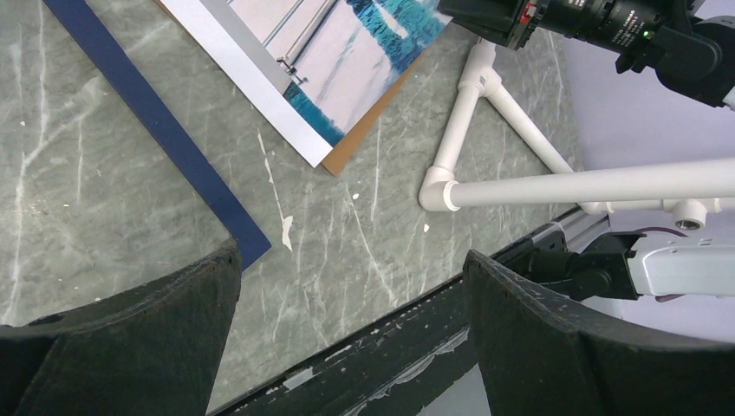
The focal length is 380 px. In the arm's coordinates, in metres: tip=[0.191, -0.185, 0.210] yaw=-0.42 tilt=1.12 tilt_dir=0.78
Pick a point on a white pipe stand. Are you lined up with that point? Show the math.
White pipe stand: pixel (687, 190)
Spot straight below the gripper: (214, 250)
Offset right in the picture: about 0.226 m
Offset up in the picture: about 0.043 m
Picture right, in the arm's axes = (cos(yaw), sin(yaw)) = (cos(-0.42), sin(-0.42)) = (0.913, -0.408)
Picture up, in the arm's axes = (-sin(yaw), cos(yaw)) = (0.408, 0.913)
Move = offset right * picture right + offset up * picture up = 0.226 * (0.913, -0.408) + 0.043 * (0.408, 0.913) = (0.224, -0.053) m
Goal = tip + move = (0.191, -0.185) + (0.224, -0.053) = (0.415, -0.238) m
Distance to move = sqrt(0.224^2 + (-0.053)^2) = 0.230 m
Lined up (within 0.02 m)? 0.230 >= 0.02, so no
